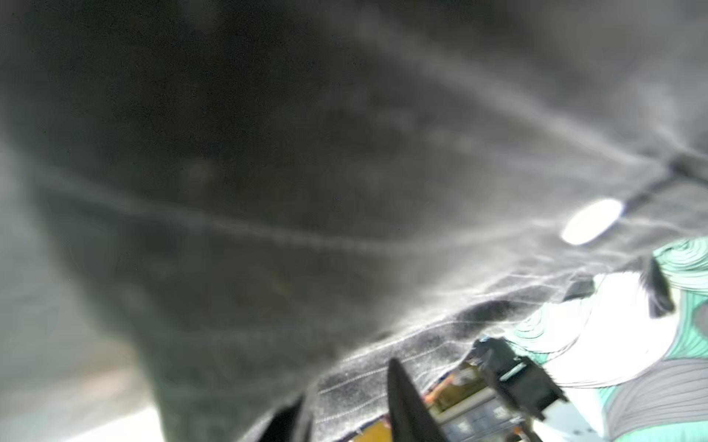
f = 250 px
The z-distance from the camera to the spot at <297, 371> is 0.07 m.
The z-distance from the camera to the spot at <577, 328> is 0.64 m.
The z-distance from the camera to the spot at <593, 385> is 0.62 m.
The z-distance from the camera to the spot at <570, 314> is 0.64 m.
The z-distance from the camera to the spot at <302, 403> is 0.07 m.
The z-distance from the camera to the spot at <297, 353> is 0.07 m.
